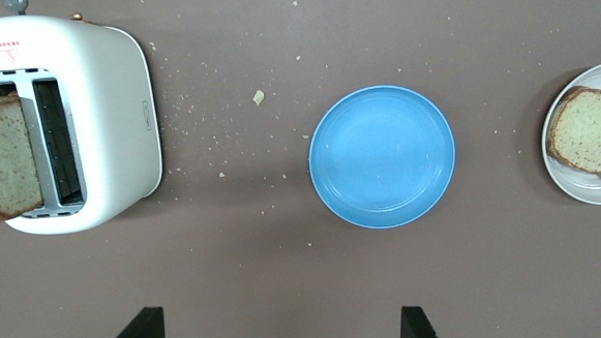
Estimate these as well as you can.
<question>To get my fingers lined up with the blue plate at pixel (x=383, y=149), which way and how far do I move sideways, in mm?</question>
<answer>Right by 113 millimeters.</answer>
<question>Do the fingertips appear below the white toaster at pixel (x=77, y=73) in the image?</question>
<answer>Yes.</answer>
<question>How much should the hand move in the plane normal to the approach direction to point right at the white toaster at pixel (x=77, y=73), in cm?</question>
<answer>Left by 21.6 centimeters, up by 13.0 centimeters.</answer>
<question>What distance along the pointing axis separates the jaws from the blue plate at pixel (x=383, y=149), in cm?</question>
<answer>40.3 centimeters.</answer>
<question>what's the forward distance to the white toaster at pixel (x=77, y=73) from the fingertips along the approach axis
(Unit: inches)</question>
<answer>9.2 inches.</answer>
